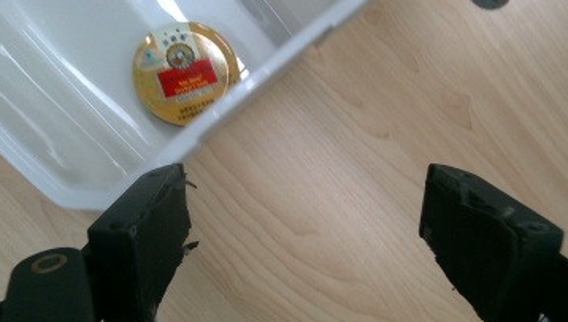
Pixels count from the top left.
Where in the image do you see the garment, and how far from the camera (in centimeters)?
no garment in view
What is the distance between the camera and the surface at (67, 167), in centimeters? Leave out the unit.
23.5
